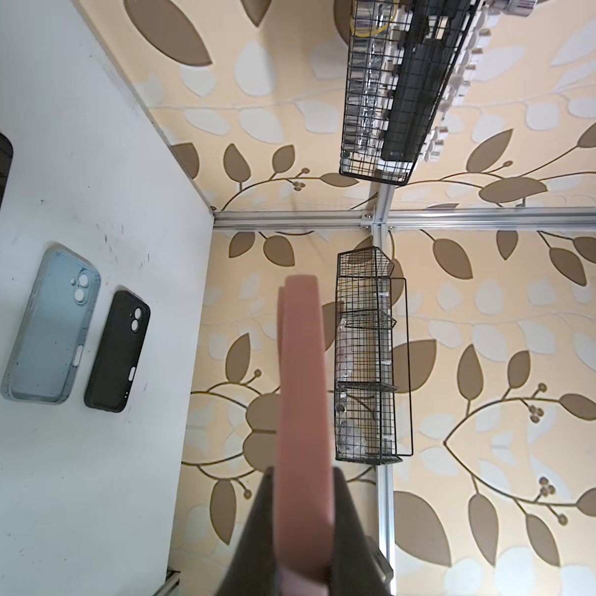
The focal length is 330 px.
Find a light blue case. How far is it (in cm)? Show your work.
Pixel: (51, 336)
Endpoints: (22, 318), (85, 338)
Span in the image = √((85 - 22)² + (338 - 318)²) = 66 px
Real span ≈ 7.4 cm
Distance = focal length · real span / span in the image = 330 · 7.4 / 66 = 37.0 cm
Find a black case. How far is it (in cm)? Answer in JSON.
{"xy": [121, 342], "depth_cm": 46.9}
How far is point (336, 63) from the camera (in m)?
0.476
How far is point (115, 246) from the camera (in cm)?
46.1
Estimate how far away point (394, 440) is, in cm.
66.3
